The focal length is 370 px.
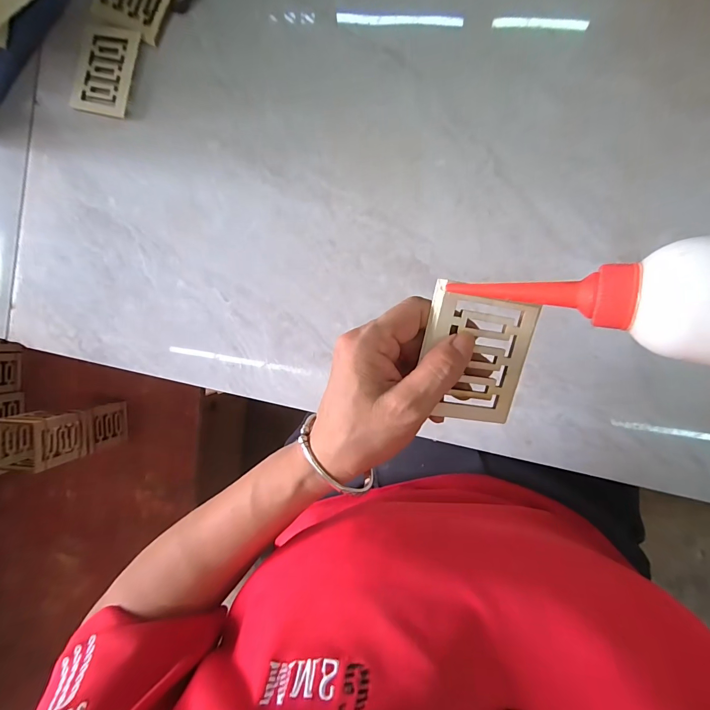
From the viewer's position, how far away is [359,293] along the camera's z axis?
13.85 inches

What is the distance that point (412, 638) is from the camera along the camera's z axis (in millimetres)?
174

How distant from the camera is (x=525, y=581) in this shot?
19.8 centimetres

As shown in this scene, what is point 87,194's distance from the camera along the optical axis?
1.240ft

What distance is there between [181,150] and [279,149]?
0.325ft

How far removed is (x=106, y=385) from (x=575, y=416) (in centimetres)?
69.8

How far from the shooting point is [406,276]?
0.345 meters

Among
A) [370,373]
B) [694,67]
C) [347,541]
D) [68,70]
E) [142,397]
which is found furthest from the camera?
[142,397]

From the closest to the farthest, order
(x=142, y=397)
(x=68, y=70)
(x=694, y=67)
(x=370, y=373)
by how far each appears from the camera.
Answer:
(x=370, y=373), (x=694, y=67), (x=68, y=70), (x=142, y=397)

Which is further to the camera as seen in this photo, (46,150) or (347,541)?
(46,150)

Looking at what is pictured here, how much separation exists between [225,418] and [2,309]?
527 mm

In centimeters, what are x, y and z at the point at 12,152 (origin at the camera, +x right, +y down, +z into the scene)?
(-35.1, -20.8, 38.1)

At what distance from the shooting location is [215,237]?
366mm

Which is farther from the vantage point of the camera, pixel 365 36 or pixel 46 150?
pixel 46 150

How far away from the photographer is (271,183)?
356 mm

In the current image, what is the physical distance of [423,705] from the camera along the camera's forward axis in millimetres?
156

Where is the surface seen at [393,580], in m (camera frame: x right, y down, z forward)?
(0.021, 0.119, 0.196)

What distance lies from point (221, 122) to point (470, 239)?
262 mm

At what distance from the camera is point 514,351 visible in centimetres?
22.3

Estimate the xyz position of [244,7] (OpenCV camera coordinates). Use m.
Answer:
(-0.102, -0.322, 0.345)

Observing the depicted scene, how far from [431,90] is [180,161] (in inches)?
9.68

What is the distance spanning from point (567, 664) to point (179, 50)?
54.1cm

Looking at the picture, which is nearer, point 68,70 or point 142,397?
point 68,70
